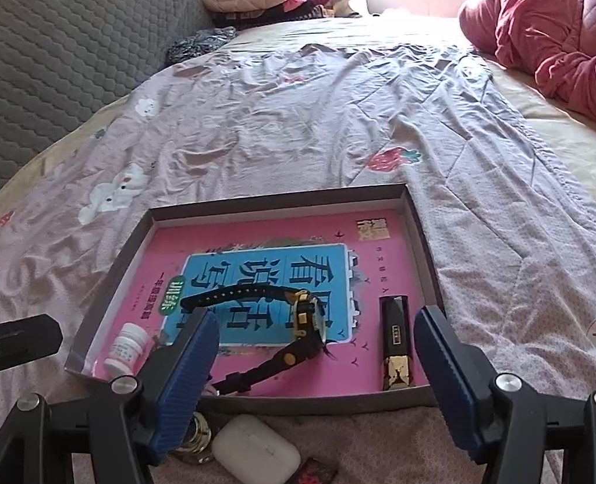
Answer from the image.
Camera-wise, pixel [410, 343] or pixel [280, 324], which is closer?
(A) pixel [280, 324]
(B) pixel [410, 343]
(B) pixel [410, 343]
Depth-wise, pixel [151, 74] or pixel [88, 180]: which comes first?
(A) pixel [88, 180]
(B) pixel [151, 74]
(A) pixel [88, 180]
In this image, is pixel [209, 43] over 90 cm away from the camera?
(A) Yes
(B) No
(A) Yes
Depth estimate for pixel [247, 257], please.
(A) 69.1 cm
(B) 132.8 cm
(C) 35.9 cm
(C) 35.9 cm
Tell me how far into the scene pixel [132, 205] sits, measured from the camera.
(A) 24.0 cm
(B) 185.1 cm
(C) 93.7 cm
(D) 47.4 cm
(D) 47.4 cm
